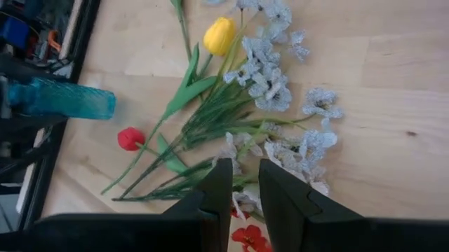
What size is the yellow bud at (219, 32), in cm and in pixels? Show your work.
Real span ≈ 4.3 cm
Edges: (211, 53), (226, 18)
Span in the image = √((226 - 211)² + (53 - 18)²) = 38 px
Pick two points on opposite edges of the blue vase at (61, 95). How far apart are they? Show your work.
Real span ≈ 4.6 cm
Edges: (60, 113), (62, 82)
Span in the image = √((62 - 60)² + (113 - 82)²) = 31 px
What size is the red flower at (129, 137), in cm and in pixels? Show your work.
Real span ≈ 3.9 cm
Edges: (122, 130), (139, 147)
Span in the image = √((139 - 122)² + (147 - 130)²) = 24 px
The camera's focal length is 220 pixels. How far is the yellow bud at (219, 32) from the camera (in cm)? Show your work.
Distance = focal length × real span / span in the image = 220 × 4.3 / 38 = 24.9 cm
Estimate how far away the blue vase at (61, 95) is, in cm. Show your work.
Distance = focal length × real span / span in the image = 220 × 4.6 / 31 = 32.6 cm
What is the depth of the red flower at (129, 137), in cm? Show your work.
Distance = focal length × real span / span in the image = 220 × 3.9 / 24 = 35.8 cm
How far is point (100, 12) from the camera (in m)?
0.549
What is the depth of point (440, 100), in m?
0.162
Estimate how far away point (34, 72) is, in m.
0.326
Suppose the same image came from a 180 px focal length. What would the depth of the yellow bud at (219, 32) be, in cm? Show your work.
Distance = focal length × real span / span in the image = 180 × 4.3 / 38 = 20.4 cm
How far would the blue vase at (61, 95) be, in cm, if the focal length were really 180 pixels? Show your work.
Distance = focal length × real span / span in the image = 180 × 4.6 / 31 = 26.7 cm
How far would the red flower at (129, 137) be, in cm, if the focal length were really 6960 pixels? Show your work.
Distance = focal length × real span / span in the image = 6960 × 3.9 / 24 = 1131.0 cm
